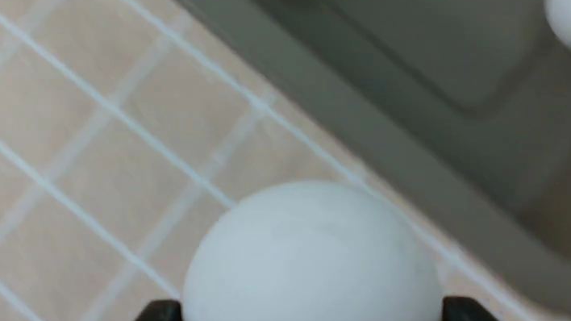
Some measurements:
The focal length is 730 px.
which one is more distant point (x=473, y=177) or point (x=427, y=163)
point (x=473, y=177)
which one is more distant point (x=166, y=314) or point (x=427, y=214)
point (x=427, y=214)
which one is more distant point (x=418, y=181) or point (x=507, y=319)
point (x=507, y=319)
Looking at this photo, what's the depth of point (x=109, y=97)? No need to be exact. Spell it out.
thirty centimetres
Distance between point (x=427, y=214) and point (x=109, y=97) please
No need to be exact. Spell it out.
fifteen centimetres
Between point (x=473, y=177) and point (x=166, y=314), how far is it? No need to be exact. Spell it out.
twenty-one centimetres
